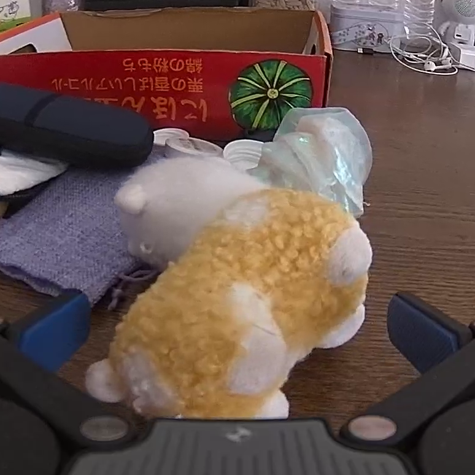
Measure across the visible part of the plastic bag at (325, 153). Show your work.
Actual span ≈ 5.1 cm
Edges: (275, 134), (369, 170)
Span in the image = √((369 − 275)² + (170 − 134)²) = 101 px
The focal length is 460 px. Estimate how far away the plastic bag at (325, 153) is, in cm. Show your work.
Distance = focal length × actual span ÷ span in the image = 460 × 5.1 ÷ 101 = 23.2 cm
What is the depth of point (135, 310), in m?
0.13
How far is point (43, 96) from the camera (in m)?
0.27
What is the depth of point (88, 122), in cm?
25.7
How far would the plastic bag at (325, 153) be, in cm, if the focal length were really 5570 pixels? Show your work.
Distance = focal length × actual span ÷ span in the image = 5570 × 5.1 ÷ 101 = 281.3 cm
